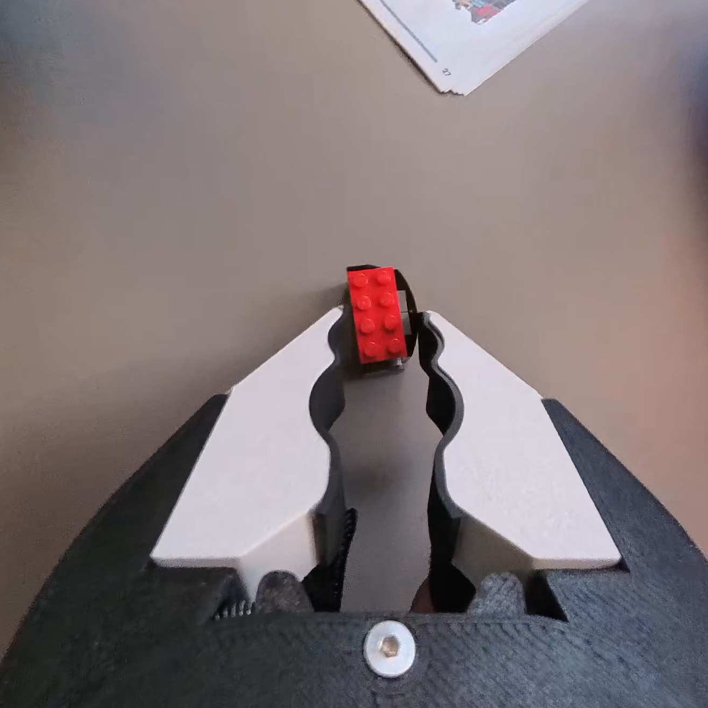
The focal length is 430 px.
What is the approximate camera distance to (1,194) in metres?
0.184

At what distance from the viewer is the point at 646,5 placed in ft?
0.592

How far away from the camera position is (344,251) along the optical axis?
17.3cm

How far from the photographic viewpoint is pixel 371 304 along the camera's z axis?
14.8 cm

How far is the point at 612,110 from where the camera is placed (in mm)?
175

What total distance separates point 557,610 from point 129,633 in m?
0.056

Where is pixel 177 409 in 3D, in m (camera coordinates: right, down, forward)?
(-0.064, 0.020, 0.168)

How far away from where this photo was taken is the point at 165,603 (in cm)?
6.1

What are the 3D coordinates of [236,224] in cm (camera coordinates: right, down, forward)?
(-4.6, -5.2, 17.7)

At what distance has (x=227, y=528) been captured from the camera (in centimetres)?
6.9

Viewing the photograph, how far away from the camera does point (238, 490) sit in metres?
0.075

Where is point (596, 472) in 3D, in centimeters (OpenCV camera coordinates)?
(4.5, 2.2, 7.5)

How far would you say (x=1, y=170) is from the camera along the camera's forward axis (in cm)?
18.5

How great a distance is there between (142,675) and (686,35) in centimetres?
27.6
